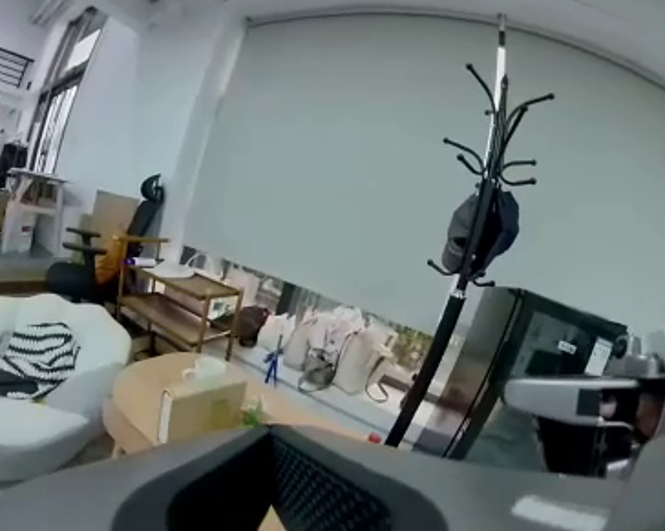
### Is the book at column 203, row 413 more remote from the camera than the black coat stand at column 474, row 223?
no

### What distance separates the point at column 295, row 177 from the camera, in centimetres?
It's roughly 158.1 cm from the lens.

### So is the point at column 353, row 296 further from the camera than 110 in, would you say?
no

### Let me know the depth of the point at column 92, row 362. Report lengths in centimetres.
Around 78.5 cm.

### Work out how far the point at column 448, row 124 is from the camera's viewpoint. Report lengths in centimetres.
Roughly 137.5 cm.

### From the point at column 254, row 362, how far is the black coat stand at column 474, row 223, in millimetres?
About 1195 mm.

